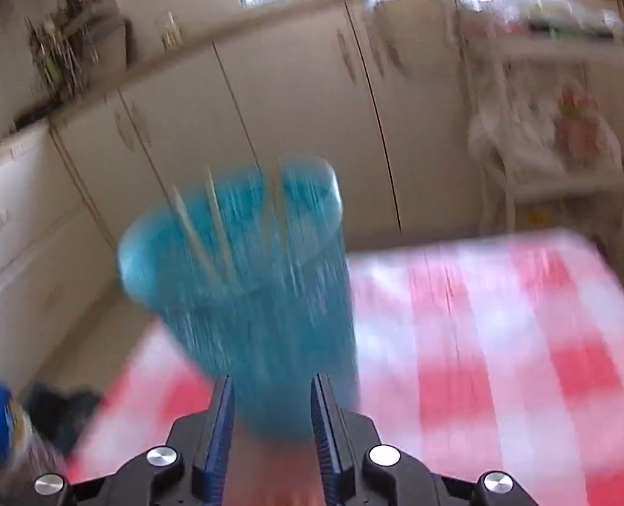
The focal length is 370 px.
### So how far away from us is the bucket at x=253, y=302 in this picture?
The depth is 15.8 centimeters.

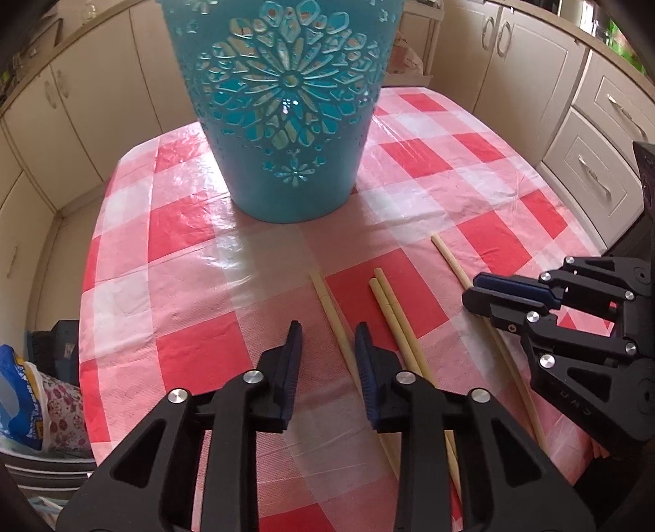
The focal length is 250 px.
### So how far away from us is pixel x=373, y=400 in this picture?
The depth is 7.4 centimeters.

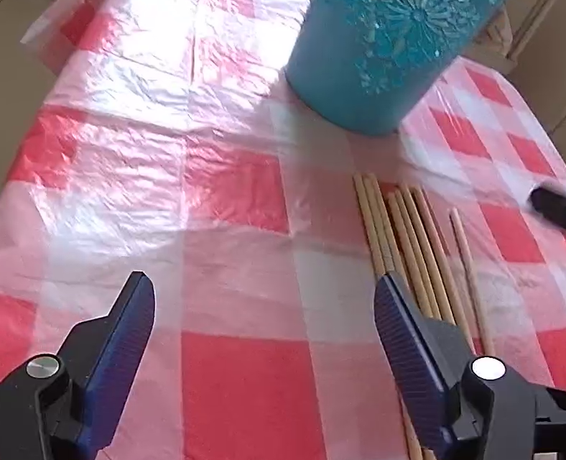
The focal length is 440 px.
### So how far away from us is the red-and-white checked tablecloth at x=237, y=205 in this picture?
The depth is 22.1 centimeters.

